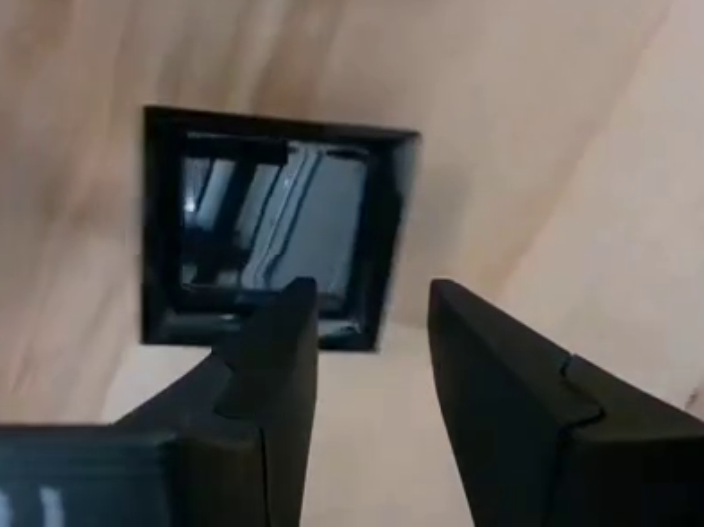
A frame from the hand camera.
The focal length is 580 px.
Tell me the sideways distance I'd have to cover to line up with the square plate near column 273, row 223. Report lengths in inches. 1.0 in left
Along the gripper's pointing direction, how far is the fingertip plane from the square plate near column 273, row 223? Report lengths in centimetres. 4.2 cm
